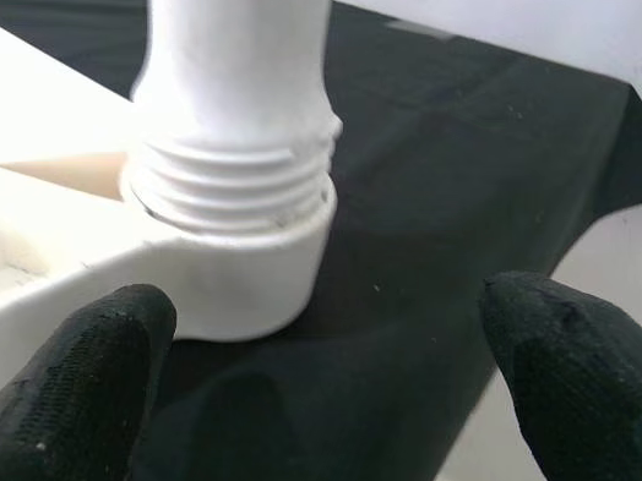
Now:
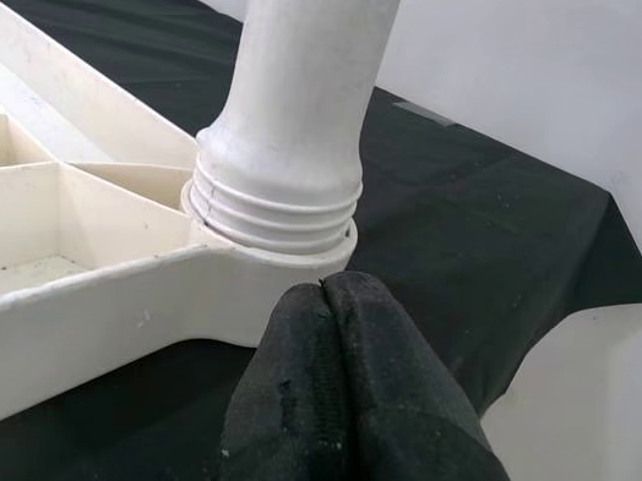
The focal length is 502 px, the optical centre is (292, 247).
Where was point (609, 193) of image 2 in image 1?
[630, 85]
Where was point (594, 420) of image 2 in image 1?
hidden
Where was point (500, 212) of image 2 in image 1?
[512, 123]
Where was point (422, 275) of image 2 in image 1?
[433, 204]
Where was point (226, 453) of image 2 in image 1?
on the gripper
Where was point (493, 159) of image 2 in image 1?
[499, 68]
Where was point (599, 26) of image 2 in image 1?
out of view
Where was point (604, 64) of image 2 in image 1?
out of view
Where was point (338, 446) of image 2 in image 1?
on the gripper
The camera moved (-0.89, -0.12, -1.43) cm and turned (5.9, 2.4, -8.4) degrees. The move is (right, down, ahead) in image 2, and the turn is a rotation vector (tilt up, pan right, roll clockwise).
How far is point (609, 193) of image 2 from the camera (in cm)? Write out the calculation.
Match in image 1: (630, 85)
Lens distortion: small
Corrected for the turn = (630, 85) rotated by (-5.9, -2.4, 8.4) degrees = (609, 190)
Parallax in y = 190 - 193 = -3 px, too small to triangulate
Estimated depth: about 47.3 cm
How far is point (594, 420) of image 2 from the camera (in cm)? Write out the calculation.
Match in image 1: hidden, so can't triangulate
Estimated depth: about 54.4 cm
